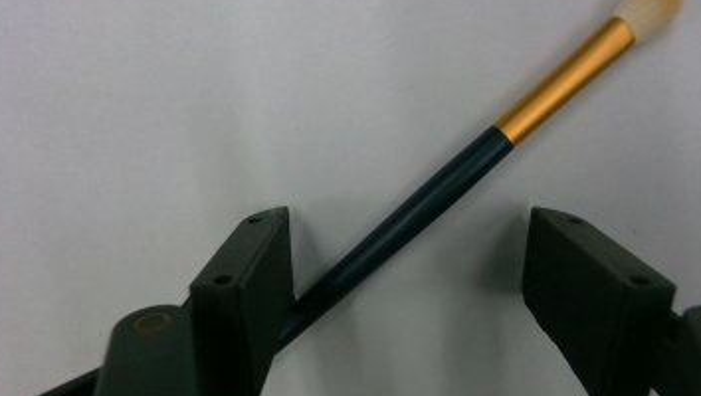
Of the spot at (193, 68) and the spot at (602, 254), the shallower in depth is the spot at (602, 254).
The depth at the spot at (50, 317) is 0.107 m.
The distance between the lens and the spot at (543, 210) is 0.082 m.
The distance from the spot at (444, 84) to the spot at (315, 266) is 0.052 m.
The camera sees the spot at (315, 266) at a depth of 0.102 m.
